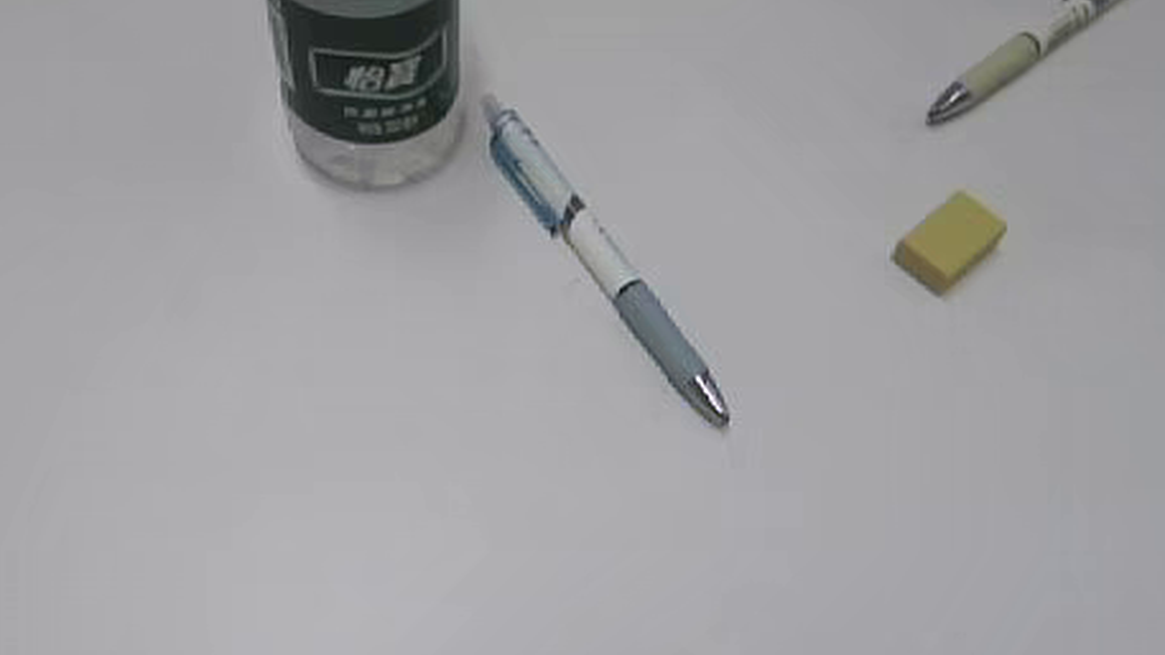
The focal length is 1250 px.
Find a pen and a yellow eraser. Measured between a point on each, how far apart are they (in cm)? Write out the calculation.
Pen: pixel (521, 159), depth ≈ 42.5 cm
Yellow eraser: pixel (962, 230), depth ≈ 41.9 cm
Gap in the image plane ≈ 14.9 cm
Depth gap = 42.5 - 41.9 = 0.6 cm
Distance = √(gap in the image plane² + depth gap²) = √(14.9² + 0.6²) = 14.9 cm
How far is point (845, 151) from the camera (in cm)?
44.6
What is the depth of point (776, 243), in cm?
42.4
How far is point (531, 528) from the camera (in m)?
0.369
